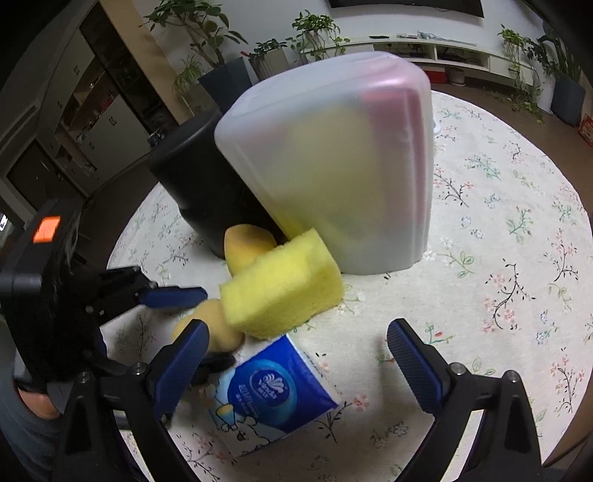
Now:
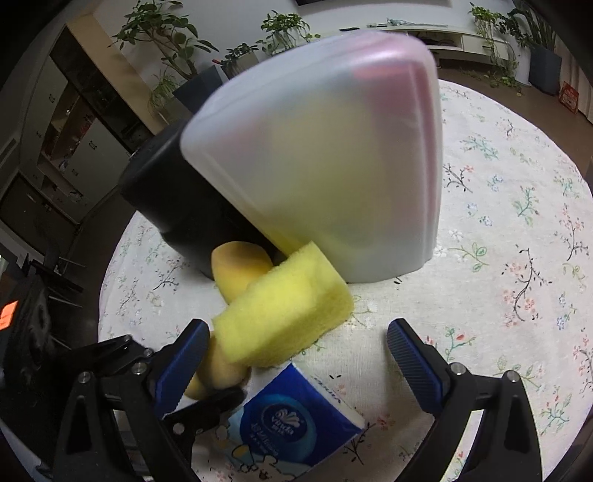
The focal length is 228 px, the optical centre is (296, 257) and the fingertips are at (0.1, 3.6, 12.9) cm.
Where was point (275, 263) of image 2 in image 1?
[279, 243]
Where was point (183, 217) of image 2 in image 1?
[202, 198]
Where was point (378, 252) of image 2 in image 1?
[370, 246]
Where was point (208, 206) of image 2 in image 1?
[227, 190]
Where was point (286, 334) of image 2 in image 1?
[281, 305]
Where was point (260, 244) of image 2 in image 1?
[268, 229]
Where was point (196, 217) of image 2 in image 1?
[215, 199]
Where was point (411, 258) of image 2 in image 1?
[401, 257]
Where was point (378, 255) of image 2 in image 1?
[370, 249]
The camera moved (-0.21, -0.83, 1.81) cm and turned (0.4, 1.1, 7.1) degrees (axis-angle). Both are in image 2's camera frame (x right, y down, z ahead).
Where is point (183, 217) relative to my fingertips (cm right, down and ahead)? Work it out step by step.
In image 1: (202, 198)
Lens distortion: too large to triangulate
Depth by eye ≈ 13.0 cm
Right of the camera ≈ -7.2 cm
Down from the camera ≈ -2.5 cm
From the fingertips = (right, down, depth) − fingertips = (-7.2, -2.5, 13.0) − (0.1, 3.6, 12.9) = (-7.3, -6.1, 0.1) cm
Would closing now pinch that exact spot? no
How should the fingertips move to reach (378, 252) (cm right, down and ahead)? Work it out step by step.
In image 1: (370, 246)
Lens distortion: small
Corrected for the turn = (370, 246) rotated by (-0.4, -1.1, -7.1) degrees = (363, 239)
Disparity in x = 363 − 378 = -15 px
Pixels from centre = 363 − 296 = 67 px
Depth = (focal length × move right − pixels from centre × move ahead) / disparity = (228 × (-0.21) − 67 × 1.81) / (-15) = (-47.88 − 121.27) / (-15) = -169.15 / (-15) = 11.3 cm
Right of the camera = (x − centre x) × depth / focal length = (378 − 296) × 11.3 / 228 = 4.1 cm
Down from the camera = (y − centre y) × depth / focal length = (252 − 257) × 11.3 / 228 = -0.2 cm
From the fingertips = (right, down, depth) − fingertips = (4.1, -0.2, 11.3) − (0.1, 3.6, 12.9) = (4.0, -3.8, -1.6) cm
Would closing now pinch that exact spot? no
